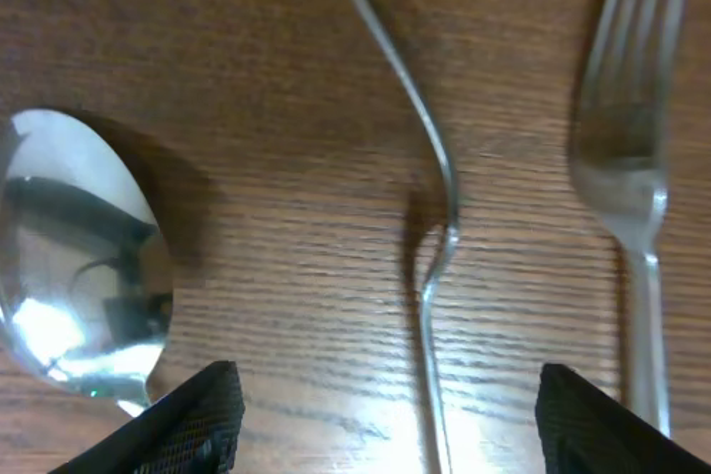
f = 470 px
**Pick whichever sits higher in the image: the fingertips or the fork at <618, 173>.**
the fork at <618, 173>

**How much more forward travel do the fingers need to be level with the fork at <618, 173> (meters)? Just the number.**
0.045

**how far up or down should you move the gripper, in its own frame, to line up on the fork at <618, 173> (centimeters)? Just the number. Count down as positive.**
-3.0

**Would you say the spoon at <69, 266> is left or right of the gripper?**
left

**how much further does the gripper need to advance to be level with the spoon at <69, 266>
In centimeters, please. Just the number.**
2.2

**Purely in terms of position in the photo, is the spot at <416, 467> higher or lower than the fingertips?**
lower

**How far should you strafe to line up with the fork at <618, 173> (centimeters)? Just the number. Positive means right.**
6.2

